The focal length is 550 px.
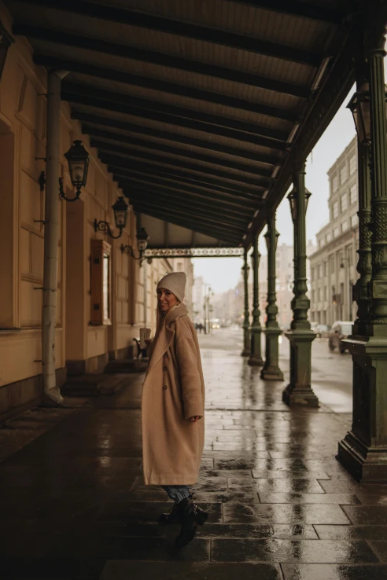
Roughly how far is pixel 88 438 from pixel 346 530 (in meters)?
3.35

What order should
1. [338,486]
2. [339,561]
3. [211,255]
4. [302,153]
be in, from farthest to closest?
[211,255]
[302,153]
[338,486]
[339,561]

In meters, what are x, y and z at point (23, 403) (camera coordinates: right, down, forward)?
(-2.26, 1.52, 7.36)

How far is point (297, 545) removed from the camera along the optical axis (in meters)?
3.31

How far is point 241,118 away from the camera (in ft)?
28.5

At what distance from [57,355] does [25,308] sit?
173 cm

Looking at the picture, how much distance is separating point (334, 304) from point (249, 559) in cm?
5810

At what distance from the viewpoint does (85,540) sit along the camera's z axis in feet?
11.0

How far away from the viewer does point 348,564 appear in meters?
3.06

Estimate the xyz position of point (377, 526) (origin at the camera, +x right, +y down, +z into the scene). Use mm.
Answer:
(1202, 1552, 3611)

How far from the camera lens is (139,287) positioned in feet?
62.0

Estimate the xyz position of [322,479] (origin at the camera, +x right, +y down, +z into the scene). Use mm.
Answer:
(1101, 1611, 4696)

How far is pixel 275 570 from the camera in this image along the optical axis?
298cm

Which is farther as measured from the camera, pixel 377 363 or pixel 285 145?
pixel 285 145

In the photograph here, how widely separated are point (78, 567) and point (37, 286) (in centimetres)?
551

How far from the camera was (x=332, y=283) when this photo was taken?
64200 mm

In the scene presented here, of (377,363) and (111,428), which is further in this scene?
(111,428)

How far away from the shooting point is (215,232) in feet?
63.7

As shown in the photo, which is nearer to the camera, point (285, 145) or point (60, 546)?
point (60, 546)

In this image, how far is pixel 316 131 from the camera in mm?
7726

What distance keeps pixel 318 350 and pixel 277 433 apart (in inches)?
861

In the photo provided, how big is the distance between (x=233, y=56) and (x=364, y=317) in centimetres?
378

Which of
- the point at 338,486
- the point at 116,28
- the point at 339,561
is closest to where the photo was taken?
the point at 339,561
